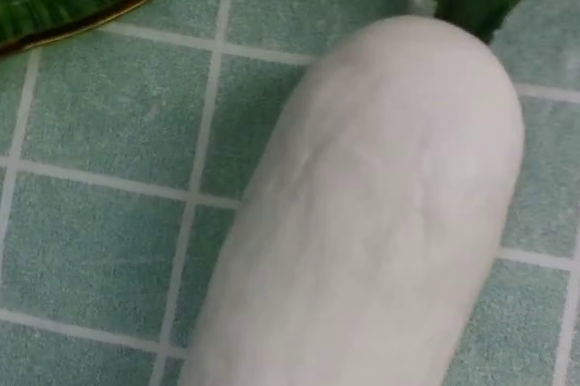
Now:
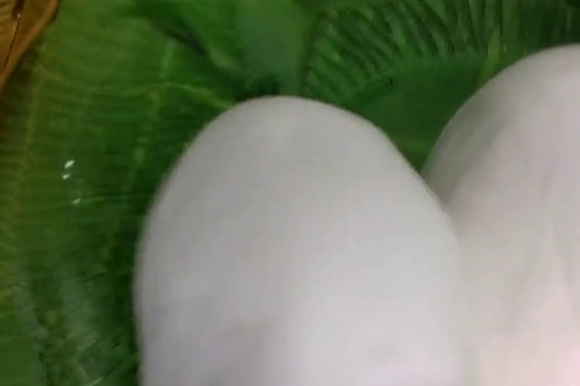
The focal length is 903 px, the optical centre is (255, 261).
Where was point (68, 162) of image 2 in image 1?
out of view
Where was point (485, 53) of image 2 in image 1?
out of view
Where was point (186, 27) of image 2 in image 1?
out of view
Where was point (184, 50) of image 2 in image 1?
out of view
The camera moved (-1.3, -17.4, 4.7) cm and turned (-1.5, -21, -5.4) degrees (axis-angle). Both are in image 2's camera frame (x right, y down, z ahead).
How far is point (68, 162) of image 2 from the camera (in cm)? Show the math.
In image 1: out of view, so can't triangulate
Estimated depth: about 25.1 cm
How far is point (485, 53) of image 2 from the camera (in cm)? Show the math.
In image 1: out of view, so can't triangulate
Estimated depth: about 21.5 cm
